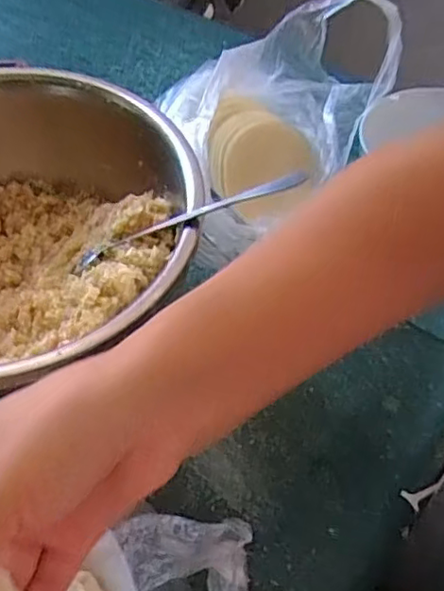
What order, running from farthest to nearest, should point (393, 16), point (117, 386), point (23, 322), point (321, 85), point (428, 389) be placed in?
point (321, 85), point (393, 16), point (428, 389), point (23, 322), point (117, 386)

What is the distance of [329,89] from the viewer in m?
0.532

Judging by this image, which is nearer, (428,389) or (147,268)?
(147,268)

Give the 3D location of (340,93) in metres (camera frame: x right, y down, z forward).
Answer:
(0.090, -0.158, 0.520)

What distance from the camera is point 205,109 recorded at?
438 mm

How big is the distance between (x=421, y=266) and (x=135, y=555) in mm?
192

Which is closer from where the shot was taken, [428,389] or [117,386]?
[117,386]

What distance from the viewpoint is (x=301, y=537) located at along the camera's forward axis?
361 millimetres

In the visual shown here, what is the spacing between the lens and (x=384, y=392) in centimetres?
42.0

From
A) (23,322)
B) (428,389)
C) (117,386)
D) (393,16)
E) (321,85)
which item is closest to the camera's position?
(117,386)

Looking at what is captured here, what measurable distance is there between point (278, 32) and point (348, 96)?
0.248 ft

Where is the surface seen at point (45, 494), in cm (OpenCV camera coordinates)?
(-5.8, 6.6, 19.2)

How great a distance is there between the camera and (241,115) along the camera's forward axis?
0.507 m

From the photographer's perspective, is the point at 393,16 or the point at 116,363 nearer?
the point at 116,363

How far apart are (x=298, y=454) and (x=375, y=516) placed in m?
0.057

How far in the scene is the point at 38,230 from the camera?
1.492ft

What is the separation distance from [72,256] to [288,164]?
0.618 feet

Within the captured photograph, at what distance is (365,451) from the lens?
0.400 meters

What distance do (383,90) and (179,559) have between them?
0.393m

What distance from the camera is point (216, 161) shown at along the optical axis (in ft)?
1.627

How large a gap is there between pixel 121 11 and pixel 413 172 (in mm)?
504

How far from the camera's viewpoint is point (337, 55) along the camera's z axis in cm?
89.8

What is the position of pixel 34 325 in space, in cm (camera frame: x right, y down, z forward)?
(-11.6, 1.9, 36.3)
